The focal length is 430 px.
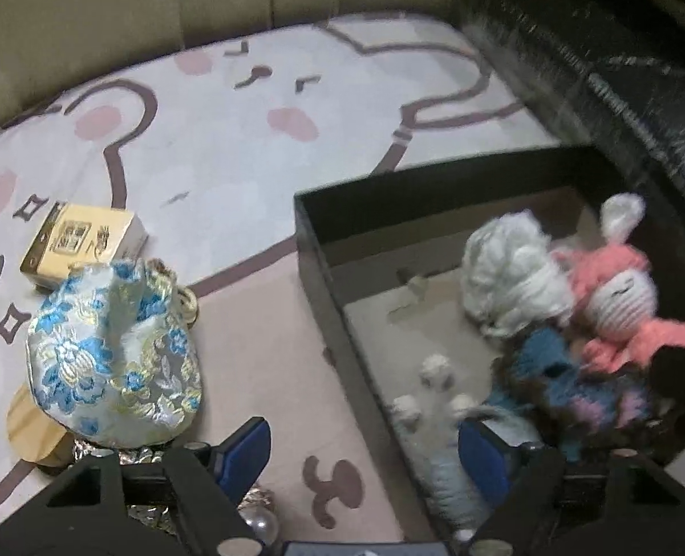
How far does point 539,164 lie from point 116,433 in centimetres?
26.7

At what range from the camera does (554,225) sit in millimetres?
272

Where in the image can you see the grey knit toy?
(446, 458)

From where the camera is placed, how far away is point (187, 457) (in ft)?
0.29

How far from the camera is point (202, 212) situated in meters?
0.27

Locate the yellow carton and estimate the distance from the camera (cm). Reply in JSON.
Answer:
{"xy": [84, 242], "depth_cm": 22.3}

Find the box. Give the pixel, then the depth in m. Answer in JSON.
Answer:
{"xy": [509, 179], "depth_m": 0.239}

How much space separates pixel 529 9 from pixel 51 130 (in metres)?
0.45

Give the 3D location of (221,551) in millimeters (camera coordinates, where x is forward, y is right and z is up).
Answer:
(55, -20, -43)

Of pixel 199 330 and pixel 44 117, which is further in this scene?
pixel 44 117

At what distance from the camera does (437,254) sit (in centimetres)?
25.5

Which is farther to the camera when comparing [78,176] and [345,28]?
[345,28]

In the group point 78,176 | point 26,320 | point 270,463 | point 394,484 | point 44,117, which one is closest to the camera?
point 394,484

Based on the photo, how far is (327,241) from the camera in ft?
0.74

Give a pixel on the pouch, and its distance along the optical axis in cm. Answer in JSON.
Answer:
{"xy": [113, 356], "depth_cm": 16.3}

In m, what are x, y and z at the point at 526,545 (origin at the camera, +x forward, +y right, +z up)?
(0.054, 0.030, -0.043)

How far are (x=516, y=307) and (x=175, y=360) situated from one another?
0.17 m

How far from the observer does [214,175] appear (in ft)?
0.93

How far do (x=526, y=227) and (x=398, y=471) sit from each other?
13.4 cm

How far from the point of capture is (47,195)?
277 millimetres

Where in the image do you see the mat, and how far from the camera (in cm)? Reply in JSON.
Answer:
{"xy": [230, 139], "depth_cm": 30.1}

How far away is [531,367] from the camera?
0.574 feet
